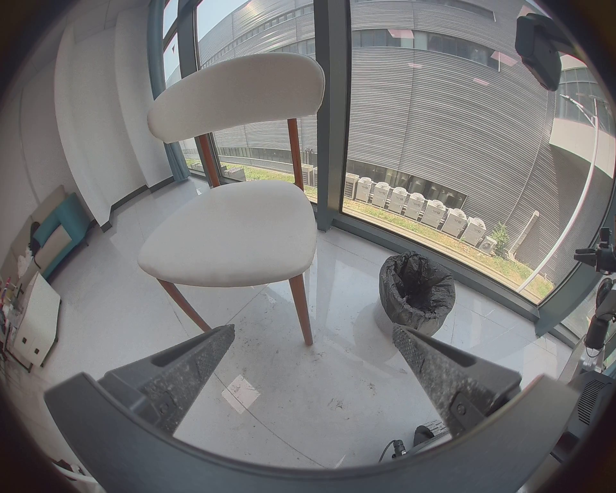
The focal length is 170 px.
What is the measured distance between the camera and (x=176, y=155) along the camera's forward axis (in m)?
1.644

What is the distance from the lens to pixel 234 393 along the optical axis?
1.312 ft

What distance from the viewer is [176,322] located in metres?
0.573

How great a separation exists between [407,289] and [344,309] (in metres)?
0.250

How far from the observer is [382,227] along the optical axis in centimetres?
90.0

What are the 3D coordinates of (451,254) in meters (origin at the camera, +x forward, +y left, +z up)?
(0.727, -0.774, -0.043)

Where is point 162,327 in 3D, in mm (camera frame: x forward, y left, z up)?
(544, 646, -356)

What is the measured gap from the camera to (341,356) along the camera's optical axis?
494 millimetres

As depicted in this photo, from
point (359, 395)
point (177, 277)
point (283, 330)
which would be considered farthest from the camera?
point (283, 330)

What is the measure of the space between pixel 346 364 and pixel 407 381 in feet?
0.732

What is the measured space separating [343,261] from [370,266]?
13.2 cm

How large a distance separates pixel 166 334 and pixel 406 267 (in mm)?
968

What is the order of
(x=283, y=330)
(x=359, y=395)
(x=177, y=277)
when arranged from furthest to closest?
(x=283, y=330)
(x=359, y=395)
(x=177, y=277)

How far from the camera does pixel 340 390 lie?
1.354 feet

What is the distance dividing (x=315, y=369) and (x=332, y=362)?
0.197ft

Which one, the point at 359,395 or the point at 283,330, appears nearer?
the point at 359,395

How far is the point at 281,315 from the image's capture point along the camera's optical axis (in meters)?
0.612

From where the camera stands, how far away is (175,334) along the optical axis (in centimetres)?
53.0

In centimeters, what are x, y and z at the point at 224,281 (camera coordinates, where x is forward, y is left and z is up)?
(23.2, 12.5, -5.3)

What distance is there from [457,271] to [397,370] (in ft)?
1.914

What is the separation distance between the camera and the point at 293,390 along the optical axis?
417 mm

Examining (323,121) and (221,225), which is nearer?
(221,225)
